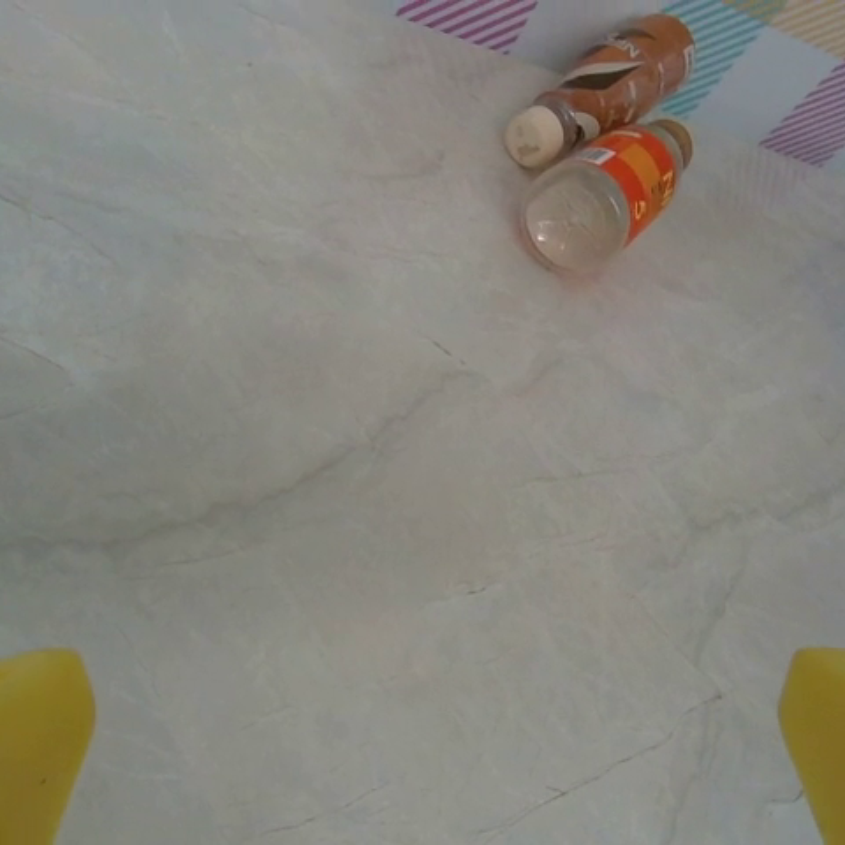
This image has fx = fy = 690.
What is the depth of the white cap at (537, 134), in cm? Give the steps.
Real size ≈ 3.2 cm
Endpoints: (514, 158), (555, 117)
Size in the image = √((555 − 514)² + (158 − 117)²) = 58 px
Distance from the camera = focal length × real size / size in the image = 690 × 3.2 / 58 = 38.1 cm
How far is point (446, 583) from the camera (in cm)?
27.4
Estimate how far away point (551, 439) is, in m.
0.333
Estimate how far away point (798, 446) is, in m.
0.417
